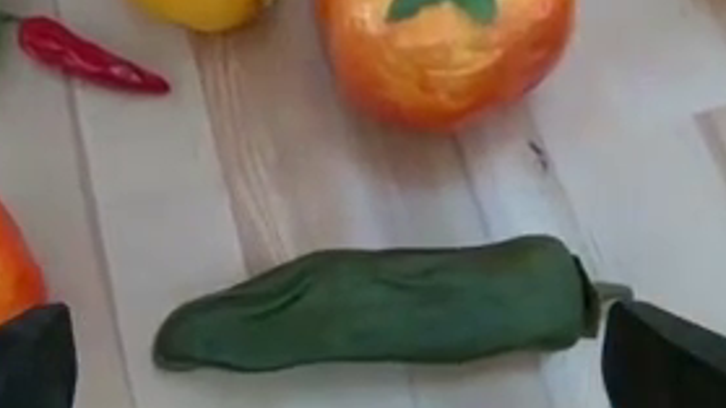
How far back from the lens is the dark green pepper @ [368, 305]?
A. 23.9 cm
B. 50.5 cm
A. 23.9 cm
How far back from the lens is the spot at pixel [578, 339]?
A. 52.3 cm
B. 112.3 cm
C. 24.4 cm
C. 24.4 cm
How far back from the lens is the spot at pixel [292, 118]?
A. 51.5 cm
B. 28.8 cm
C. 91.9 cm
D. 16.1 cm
B. 28.8 cm
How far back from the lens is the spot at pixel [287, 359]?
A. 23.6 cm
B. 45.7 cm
A. 23.6 cm
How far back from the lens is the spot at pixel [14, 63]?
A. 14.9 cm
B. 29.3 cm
B. 29.3 cm
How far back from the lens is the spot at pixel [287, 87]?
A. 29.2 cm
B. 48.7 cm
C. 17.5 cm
A. 29.2 cm
